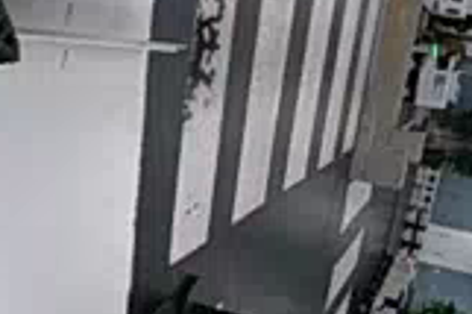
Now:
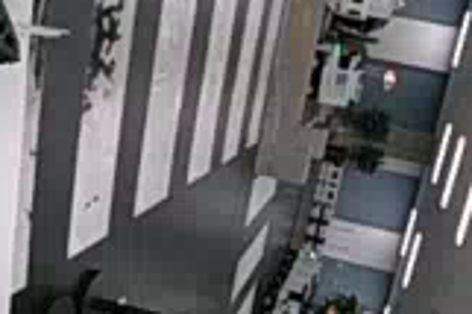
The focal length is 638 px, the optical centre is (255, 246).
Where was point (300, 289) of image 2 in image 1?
[396, 295]
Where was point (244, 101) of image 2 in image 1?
[340, 106]
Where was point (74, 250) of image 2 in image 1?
[176, 257]
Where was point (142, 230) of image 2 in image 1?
[239, 236]
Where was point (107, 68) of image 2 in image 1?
[207, 78]
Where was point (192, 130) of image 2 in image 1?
[288, 137]
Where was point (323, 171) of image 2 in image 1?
[420, 175]
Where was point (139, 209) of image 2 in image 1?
[237, 216]
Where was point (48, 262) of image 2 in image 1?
[151, 267]
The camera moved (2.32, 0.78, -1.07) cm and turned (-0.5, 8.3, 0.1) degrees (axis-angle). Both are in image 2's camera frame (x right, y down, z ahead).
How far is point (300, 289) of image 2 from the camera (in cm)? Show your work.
Match in image 1: (396, 295)
Lens distortion: small
Without the rotation = (396, 295) rotated by (0.5, -8.3, -0.1) degrees = (301, 288)
Shift in x = 301 - 300 = 1 px, too small to triangulate
Estimated depth ≈ 1177.1 cm
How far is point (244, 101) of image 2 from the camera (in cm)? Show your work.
Match in image 1: (340, 106)
Lens distortion: small
Without the rotation = (340, 106) rotated by (0.5, -8.3, -0.1) degrees = (247, 101)
Shift in x = 247 - 244 = 3 px, too small to triangulate
Estimated depth ≈ 543.0 cm
